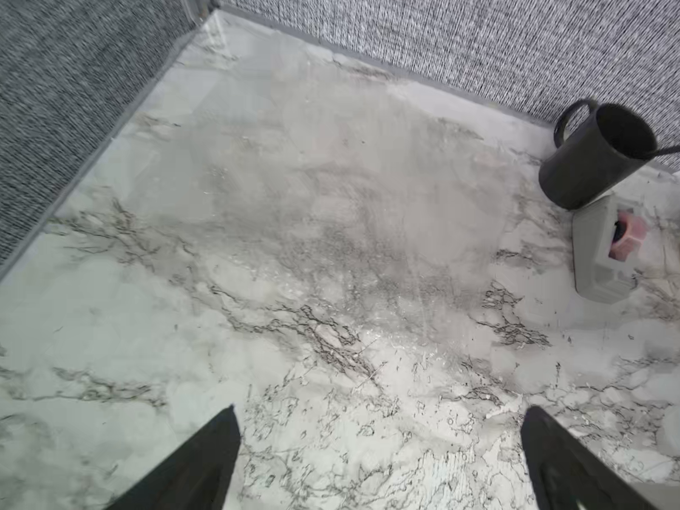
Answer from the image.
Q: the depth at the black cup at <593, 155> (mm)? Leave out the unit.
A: 293
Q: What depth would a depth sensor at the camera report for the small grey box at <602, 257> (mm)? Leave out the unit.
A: 299
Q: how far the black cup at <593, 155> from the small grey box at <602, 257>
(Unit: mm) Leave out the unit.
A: 111
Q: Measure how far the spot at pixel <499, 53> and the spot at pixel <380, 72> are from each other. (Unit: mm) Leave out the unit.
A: 173
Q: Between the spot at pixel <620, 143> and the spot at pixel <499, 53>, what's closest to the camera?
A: spot at pixel <620, 143>
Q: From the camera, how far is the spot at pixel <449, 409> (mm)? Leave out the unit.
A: 270
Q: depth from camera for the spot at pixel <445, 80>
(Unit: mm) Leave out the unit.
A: 438
